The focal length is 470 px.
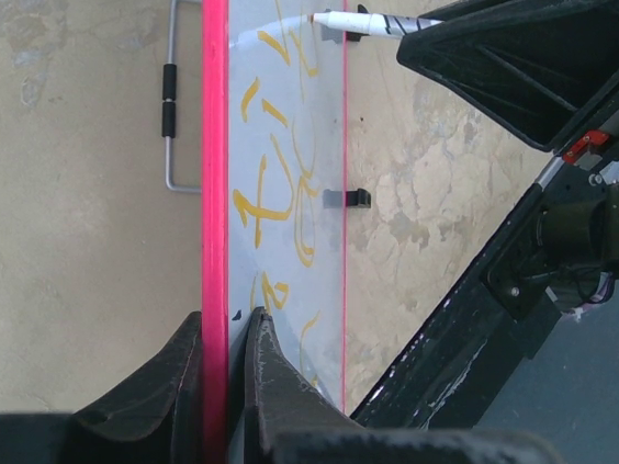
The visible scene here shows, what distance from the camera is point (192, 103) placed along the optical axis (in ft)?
1.197

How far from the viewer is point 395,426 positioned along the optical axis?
441mm

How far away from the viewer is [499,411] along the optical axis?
49.9cm

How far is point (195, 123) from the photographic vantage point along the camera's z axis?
36.6 cm

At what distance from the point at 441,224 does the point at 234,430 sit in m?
0.398

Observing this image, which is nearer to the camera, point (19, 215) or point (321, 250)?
point (321, 250)

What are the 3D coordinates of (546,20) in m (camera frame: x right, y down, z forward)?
(0.087, -0.078, 0.187)

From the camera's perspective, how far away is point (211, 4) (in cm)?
11.4

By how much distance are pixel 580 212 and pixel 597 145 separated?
11.93 inches

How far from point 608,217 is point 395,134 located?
196mm

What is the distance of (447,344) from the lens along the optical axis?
1.546 feet

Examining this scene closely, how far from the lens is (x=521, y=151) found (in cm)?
53.1

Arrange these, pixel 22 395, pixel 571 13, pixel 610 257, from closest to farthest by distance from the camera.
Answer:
pixel 571 13 < pixel 22 395 < pixel 610 257

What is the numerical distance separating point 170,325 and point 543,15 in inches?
11.68

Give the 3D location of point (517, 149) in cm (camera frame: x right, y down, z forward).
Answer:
(21.7, -8.6, 52.7)

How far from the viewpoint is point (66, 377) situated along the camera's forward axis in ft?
1.040

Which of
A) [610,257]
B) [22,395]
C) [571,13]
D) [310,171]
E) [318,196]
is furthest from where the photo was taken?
[610,257]

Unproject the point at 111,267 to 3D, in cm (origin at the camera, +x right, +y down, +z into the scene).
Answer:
(-14.7, 2.6, 33.3)

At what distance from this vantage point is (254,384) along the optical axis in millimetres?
90

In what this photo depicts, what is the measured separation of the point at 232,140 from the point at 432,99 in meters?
0.396

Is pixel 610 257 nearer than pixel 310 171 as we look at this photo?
No

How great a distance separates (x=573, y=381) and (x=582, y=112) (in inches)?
17.60

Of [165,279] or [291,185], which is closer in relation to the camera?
[291,185]
